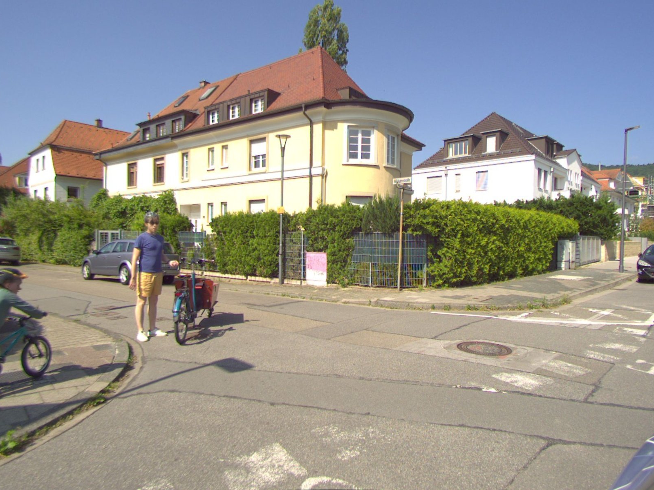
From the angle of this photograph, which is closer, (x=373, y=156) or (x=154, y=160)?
(x=373, y=156)

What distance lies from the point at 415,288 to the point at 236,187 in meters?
13.8

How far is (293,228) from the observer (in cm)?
1294

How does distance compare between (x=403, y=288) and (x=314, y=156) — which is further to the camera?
(x=314, y=156)

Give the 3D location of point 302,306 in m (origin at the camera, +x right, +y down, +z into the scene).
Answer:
(-0.54, 1.30, 8.93)

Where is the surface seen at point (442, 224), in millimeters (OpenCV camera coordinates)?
(3161, -528, 11058)

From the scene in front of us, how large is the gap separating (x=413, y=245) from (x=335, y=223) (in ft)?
7.57

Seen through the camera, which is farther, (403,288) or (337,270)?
(337,270)

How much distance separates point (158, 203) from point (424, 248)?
64.0ft

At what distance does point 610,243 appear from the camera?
86.8 ft

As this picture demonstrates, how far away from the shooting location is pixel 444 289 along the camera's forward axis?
35.3ft

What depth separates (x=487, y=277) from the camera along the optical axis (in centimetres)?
1248

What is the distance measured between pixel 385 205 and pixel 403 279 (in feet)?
6.58

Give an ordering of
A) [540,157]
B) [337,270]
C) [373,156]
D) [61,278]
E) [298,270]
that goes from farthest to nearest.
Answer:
[540,157] → [373,156] → [61,278] → [298,270] → [337,270]

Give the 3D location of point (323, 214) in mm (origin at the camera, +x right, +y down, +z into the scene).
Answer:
(-113, -881, 11982)

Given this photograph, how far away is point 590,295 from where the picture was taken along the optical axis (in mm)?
10916

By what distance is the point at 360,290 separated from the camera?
10999 mm

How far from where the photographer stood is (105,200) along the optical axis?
29.9 metres

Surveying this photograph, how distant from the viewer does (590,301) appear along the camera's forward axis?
986cm

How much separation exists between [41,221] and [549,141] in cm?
4152

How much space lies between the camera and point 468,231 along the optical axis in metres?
11.6

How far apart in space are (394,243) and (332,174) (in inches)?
326

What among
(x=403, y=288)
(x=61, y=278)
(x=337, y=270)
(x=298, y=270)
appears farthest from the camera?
(x=61, y=278)
